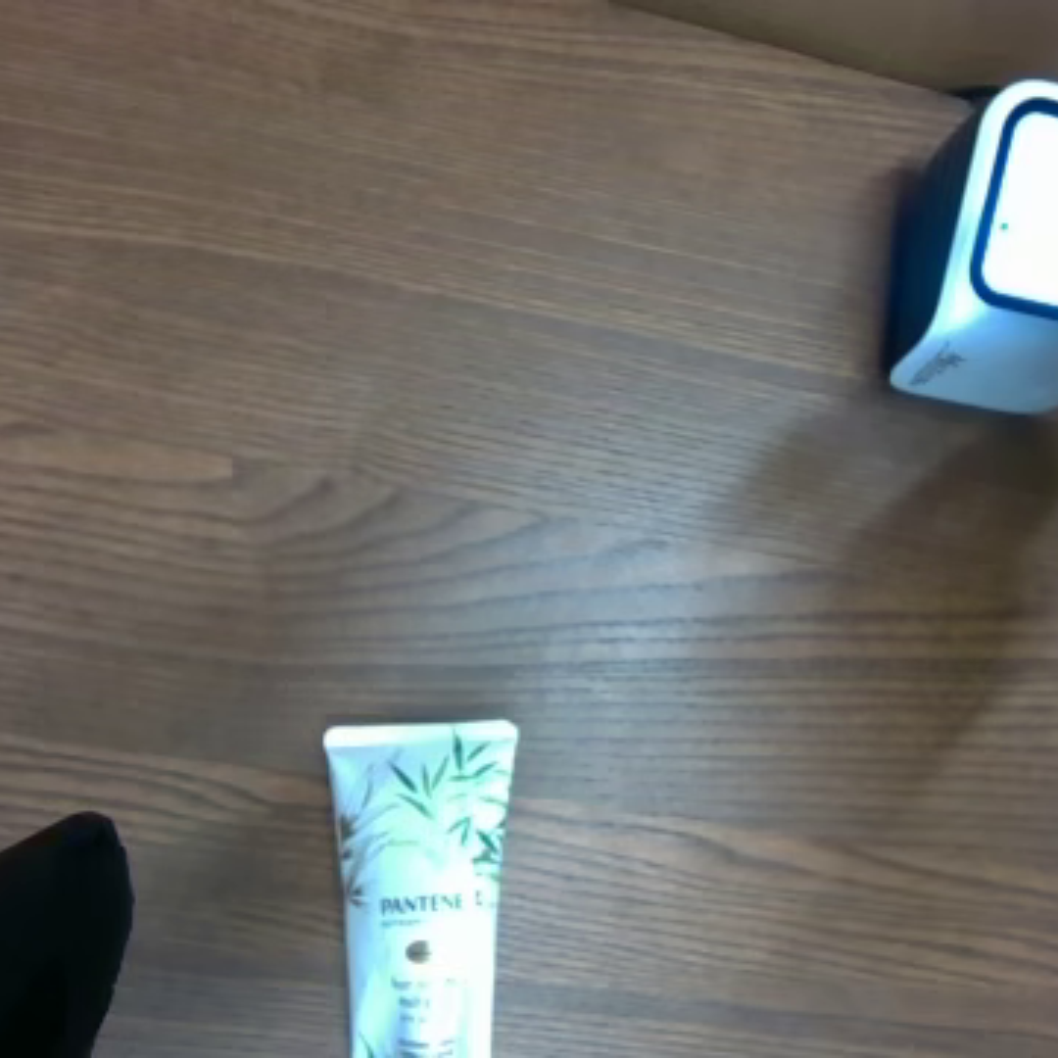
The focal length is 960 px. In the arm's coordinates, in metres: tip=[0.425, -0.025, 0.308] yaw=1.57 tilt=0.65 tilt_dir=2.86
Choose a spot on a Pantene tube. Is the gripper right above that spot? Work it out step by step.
Pantene tube: at (415, 774)
Spot straight below the gripper: (455, 729)
Gap right in the picture ≈ -0.016 m
Gap up in the picture ≈ -0.018 m
Picture right, in the arm's axes = (cos(yaw), sin(yaw)) = (cos(1.57), sin(1.57)) = (0.001, 1.000)
Picture up, in the arm's axes = (-sin(yaw), cos(yaw)) = (-1.000, 0.001)
Move = gap right × picture right + gap up × picture up = -0.016 × (0.001, 1.000) + (-0.018) × (-1.000, 0.001) = (0.018, -0.016) m
New position = tip + move = (0.425, -0.025) + (0.018, -0.016) = (0.443, -0.041) m
Distance to move = √(0.018² + (-0.016)²) = 0.024 m
Lined up (within 0.02 m)? 0.024 ≥ 0.02, so no
